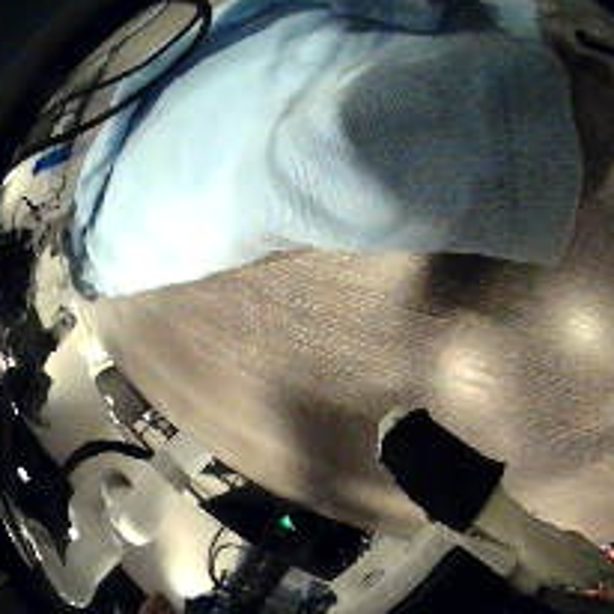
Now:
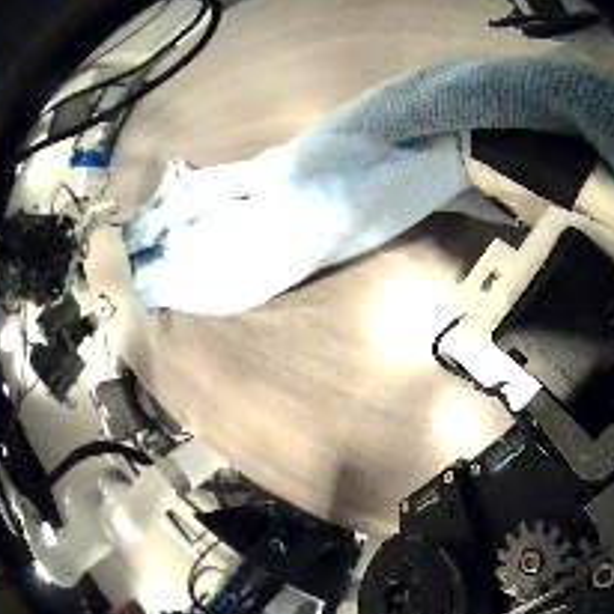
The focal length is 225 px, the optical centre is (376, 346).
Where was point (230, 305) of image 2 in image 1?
[152, 278]
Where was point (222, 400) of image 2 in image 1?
[184, 396]
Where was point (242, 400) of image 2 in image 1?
[203, 398]
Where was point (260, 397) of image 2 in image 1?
[218, 397]
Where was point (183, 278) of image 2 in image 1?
[112, 254]
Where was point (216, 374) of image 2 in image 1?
[169, 366]
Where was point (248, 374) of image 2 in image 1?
[197, 367]
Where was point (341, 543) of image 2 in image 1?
[350, 520]
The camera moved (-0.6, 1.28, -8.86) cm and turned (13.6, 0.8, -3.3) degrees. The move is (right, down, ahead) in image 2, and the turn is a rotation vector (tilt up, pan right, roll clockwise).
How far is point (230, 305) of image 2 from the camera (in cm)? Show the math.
Same point in image 1: (152, 278)
Lens distortion: too large to triangulate
Depth ~ 20.5 cm
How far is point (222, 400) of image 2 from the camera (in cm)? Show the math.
Same point in image 1: (184, 396)
Lens distortion: too large to triangulate
Depth ~ 26.3 cm
